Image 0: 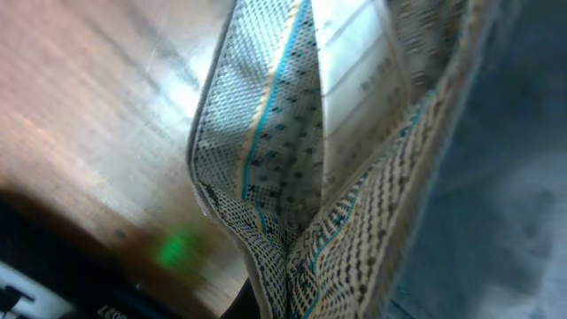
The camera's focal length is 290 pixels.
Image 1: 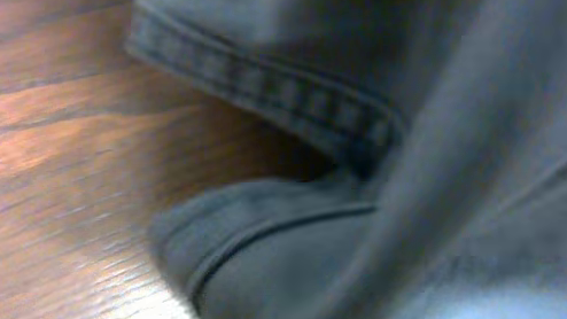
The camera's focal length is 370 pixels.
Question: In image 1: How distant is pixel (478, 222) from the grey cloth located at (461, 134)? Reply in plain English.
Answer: Straight-line distance, the grey cloth located at (461, 134) to pixel (478, 222): 3.7 centimeters.

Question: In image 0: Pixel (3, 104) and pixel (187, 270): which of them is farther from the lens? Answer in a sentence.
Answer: Looking at pixel (3, 104) and pixel (187, 270), the one further back is pixel (187, 270).

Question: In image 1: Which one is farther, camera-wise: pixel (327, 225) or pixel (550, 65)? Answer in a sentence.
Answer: Between pixel (327, 225) and pixel (550, 65), the object deeper in the scene is pixel (550, 65).

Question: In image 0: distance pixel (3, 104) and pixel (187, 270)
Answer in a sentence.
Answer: The direct distance between pixel (3, 104) and pixel (187, 270) works out to 12.0 centimeters.

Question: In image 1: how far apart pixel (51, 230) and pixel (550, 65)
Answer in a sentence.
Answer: The segment joining pixel (51, 230) and pixel (550, 65) has a length of 21.3 centimeters.

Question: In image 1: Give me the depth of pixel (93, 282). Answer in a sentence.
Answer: Along the camera's viewing axis, pixel (93, 282) is 13.6 centimeters out.

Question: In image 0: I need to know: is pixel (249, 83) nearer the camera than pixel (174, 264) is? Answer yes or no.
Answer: Yes

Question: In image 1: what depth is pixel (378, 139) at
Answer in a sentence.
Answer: Pixel (378, 139) is at a depth of 15.0 centimeters.

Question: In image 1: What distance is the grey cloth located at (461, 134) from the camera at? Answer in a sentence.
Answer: The depth of the grey cloth located at (461, 134) is 15.2 centimeters.

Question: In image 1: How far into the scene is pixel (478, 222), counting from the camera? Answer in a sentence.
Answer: The estimated depth of pixel (478, 222) from the camera is 15.4 centimeters.

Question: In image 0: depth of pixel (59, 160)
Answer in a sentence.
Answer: Pixel (59, 160) lies at roughly 14.0 centimeters from the camera.

